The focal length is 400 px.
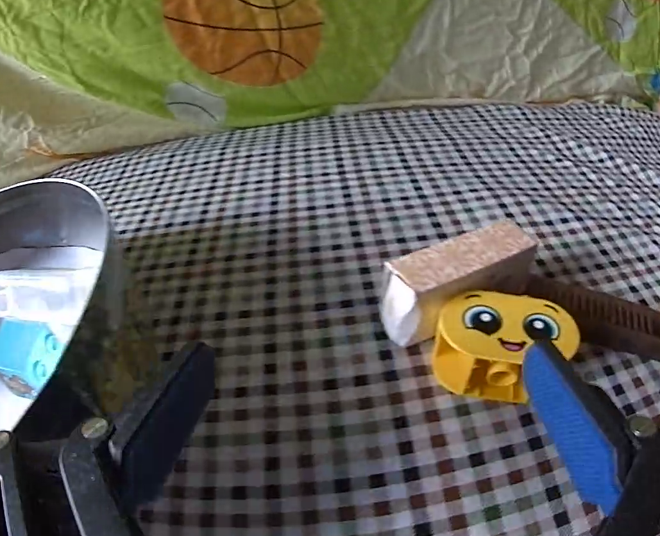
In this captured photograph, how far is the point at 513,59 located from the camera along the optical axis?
376 mm

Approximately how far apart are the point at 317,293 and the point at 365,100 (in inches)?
10.70

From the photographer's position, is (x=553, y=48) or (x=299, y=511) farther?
(x=553, y=48)

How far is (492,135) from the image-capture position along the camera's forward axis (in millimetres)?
357

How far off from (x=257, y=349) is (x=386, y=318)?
0.215ft

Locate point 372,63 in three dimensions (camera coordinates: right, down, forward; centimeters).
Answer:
(4.2, -21.2, 36.7)

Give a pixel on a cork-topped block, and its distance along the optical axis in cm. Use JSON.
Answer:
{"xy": [460, 281], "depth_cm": 16.2}

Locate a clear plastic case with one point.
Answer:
(36, 294)

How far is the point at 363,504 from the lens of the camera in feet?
0.428

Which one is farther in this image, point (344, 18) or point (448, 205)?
point (344, 18)

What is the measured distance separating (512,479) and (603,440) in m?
0.084

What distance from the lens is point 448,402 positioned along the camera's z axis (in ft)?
0.526

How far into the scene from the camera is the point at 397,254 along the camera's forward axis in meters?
0.238

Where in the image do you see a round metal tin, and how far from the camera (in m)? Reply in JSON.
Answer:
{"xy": [107, 246], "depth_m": 0.154}

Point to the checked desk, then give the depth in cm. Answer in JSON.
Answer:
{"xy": [347, 195], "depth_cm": 29.4}

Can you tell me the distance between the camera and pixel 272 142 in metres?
0.370

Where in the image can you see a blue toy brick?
(24, 352)

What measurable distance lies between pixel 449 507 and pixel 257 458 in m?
0.079

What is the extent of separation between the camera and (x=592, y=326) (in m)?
0.163

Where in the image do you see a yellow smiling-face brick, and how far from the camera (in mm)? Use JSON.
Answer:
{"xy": [498, 345], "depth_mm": 144}

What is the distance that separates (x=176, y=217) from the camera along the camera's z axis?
0.946 feet

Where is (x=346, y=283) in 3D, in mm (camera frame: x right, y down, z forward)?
(9, 9, 222)

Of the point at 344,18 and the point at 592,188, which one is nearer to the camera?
the point at 592,188
